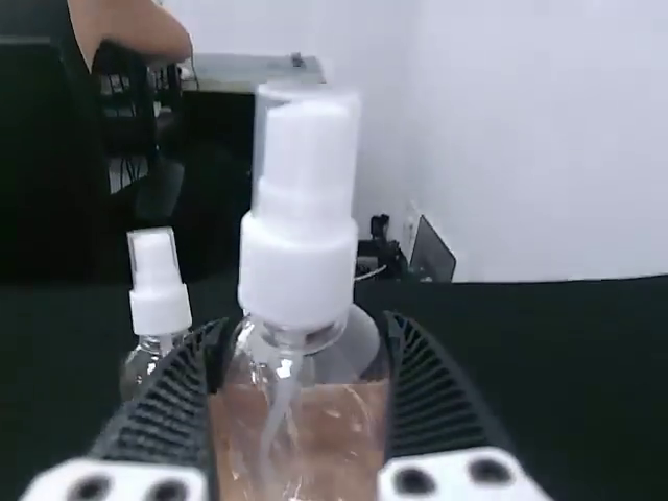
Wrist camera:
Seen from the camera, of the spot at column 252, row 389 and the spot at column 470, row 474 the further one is the spot at column 252, row 389.
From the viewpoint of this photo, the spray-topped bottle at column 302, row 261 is nine centimetres away.
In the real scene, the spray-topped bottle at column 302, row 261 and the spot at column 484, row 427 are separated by five centimetres, point to point.
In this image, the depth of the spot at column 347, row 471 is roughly eleven centimetres.
